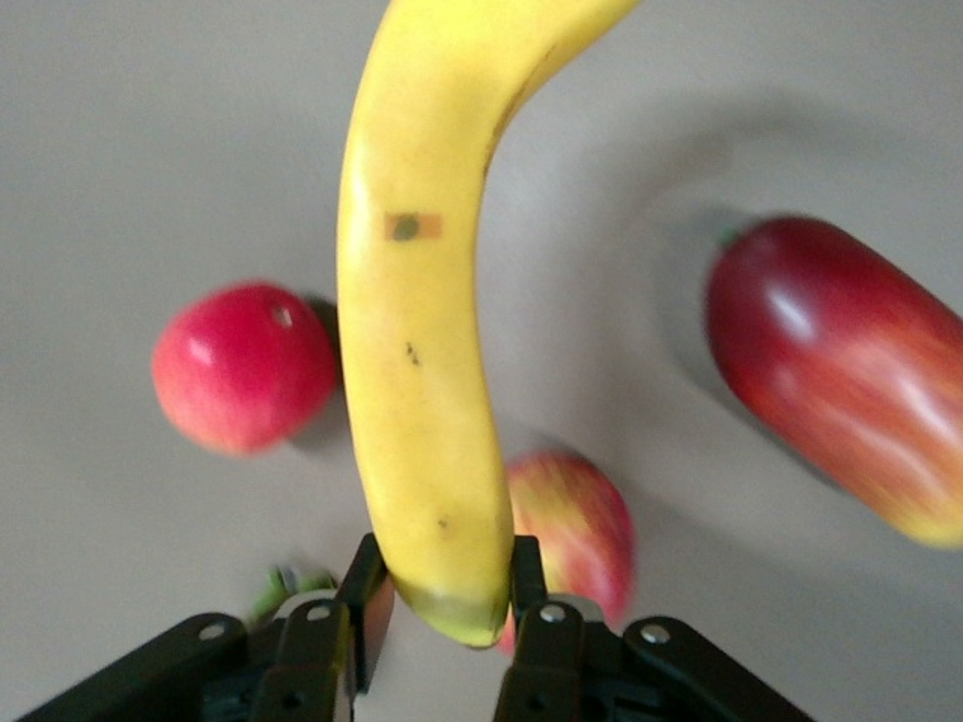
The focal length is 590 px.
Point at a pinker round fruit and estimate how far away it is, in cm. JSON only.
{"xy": [241, 366], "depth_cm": 23.8}
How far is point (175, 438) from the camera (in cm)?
34.2
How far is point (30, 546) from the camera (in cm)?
39.5
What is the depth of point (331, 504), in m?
0.309
